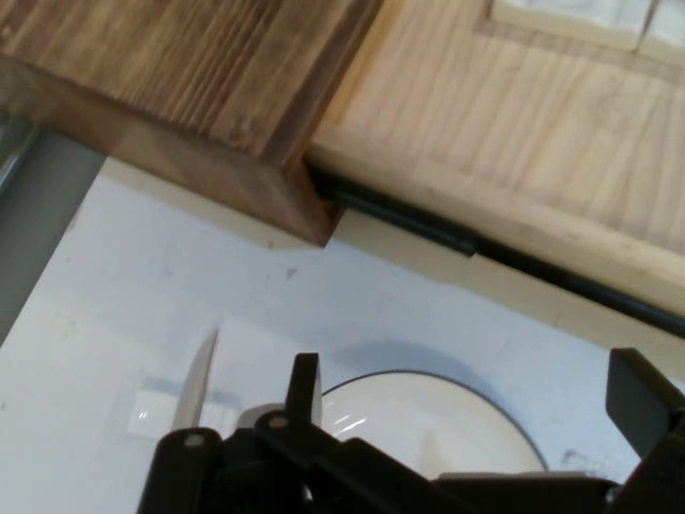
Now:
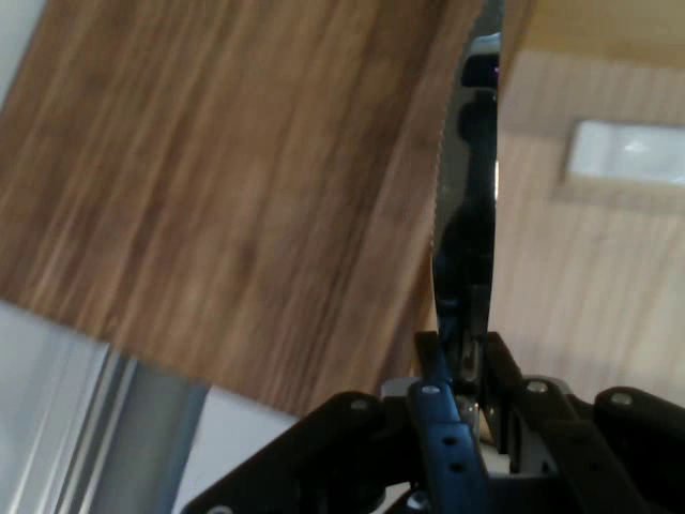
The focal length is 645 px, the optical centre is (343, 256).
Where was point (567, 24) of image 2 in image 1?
out of view
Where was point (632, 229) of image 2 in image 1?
[544, 64]
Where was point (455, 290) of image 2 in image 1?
moved
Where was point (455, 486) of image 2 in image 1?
on the gripper
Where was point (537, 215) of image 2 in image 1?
[460, 44]
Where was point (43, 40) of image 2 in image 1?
out of view
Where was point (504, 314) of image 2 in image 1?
[417, 128]
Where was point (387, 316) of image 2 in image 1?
[312, 46]
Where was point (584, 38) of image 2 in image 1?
out of view
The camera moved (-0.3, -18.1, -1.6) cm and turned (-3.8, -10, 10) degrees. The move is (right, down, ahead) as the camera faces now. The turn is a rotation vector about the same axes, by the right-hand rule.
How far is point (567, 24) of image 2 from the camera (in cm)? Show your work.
Match in image 1: out of view, so can't triangulate
Depth ≈ 45.3 cm
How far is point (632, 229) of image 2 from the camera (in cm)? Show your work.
Match in image 1: (544, 64)
Lens distortion: small
Corrected for the turn = (544, 64) rotated by (3.8, 10, -10) degrees = (637, -45)
Disparity in y = -45 − 229 = -274 px
Pixels from centre = -45 − 256 = -301 px
Depth = (focal length × move down − pixels from centre × move ahead) / disparity = (645 × (-18.1) − (-301) × (-1.6)) / (-274) = (-11674.5 − 481.6) / (-274) = -12156.1 / (-274) = 44.4 cm
